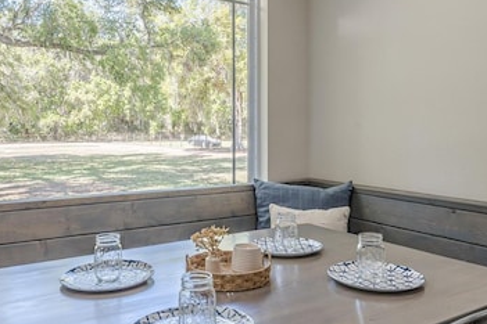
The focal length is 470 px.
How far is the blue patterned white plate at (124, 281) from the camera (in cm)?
139.7
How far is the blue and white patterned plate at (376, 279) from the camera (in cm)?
138.4
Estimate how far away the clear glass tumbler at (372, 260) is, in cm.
145.4
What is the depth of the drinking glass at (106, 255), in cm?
139.8
